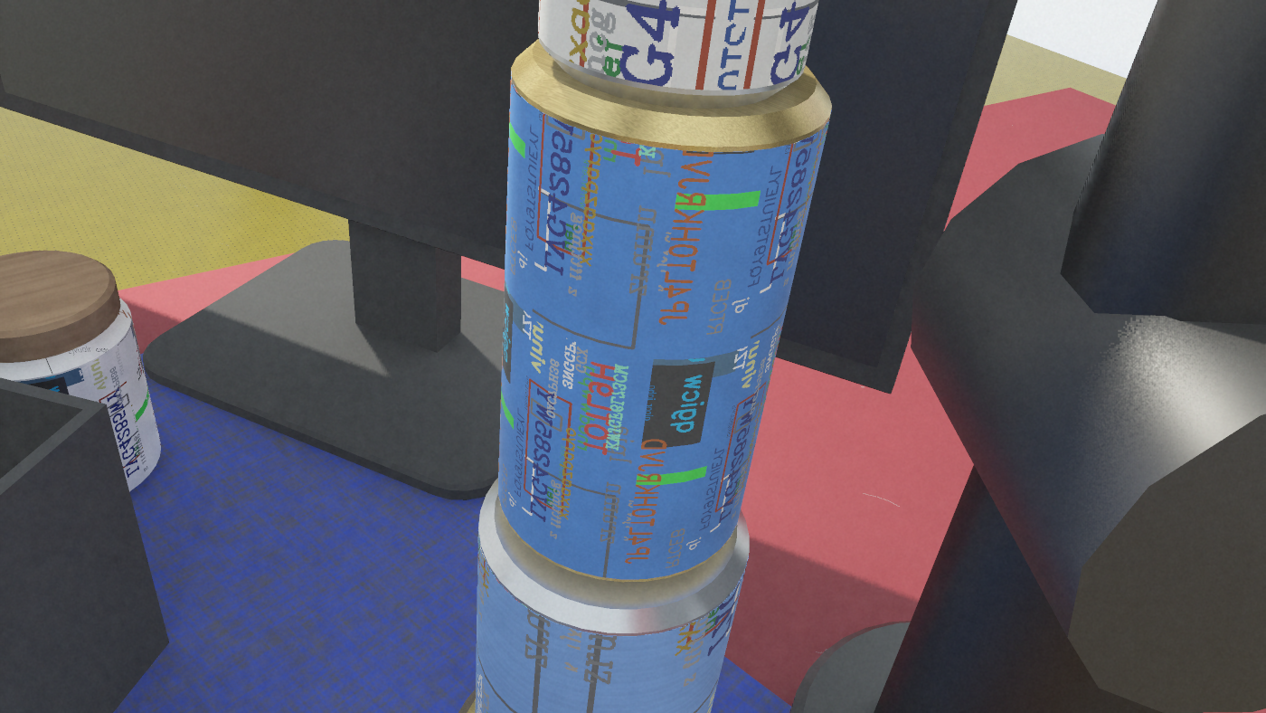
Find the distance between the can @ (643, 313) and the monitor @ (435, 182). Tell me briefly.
About 12.0 inches apart.
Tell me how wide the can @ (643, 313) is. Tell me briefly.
Best guess: 2.4 inches.
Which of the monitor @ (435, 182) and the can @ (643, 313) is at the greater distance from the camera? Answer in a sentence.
The farther one is the monitor.
